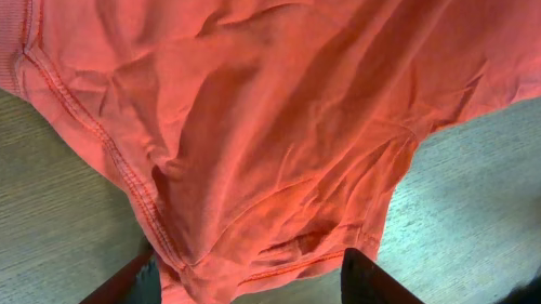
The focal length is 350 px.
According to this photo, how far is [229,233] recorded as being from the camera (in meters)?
0.202

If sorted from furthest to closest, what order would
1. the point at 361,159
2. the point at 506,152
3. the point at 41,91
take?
the point at 506,152 → the point at 361,159 → the point at 41,91

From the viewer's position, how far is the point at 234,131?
20.9cm

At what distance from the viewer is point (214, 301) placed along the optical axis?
19.4cm

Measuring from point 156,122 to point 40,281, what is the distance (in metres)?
0.118

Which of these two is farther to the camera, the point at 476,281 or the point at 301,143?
the point at 476,281

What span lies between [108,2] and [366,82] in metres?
0.163

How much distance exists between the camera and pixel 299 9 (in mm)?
220

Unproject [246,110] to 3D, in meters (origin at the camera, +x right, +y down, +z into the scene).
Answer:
(-0.015, -0.025, 0.211)

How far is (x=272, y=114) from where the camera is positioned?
220 mm

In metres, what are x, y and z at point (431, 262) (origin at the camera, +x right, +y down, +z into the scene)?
(0.135, 0.093, 0.303)

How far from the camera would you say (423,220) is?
0.292 m

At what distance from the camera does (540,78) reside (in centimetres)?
30.5

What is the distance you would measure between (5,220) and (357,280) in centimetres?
19.9

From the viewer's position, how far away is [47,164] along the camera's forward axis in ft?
0.626

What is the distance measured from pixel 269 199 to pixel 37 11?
163 mm

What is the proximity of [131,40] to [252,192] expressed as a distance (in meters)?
0.111

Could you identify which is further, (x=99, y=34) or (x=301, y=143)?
(x=301, y=143)

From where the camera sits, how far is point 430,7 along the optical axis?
0.816ft

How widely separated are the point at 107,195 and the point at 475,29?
0.286m

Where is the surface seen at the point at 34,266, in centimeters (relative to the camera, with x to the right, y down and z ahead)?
(-13.8, 6.7, 19.9)

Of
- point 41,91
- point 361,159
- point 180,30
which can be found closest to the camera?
point 41,91

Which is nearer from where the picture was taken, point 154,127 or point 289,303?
point 154,127
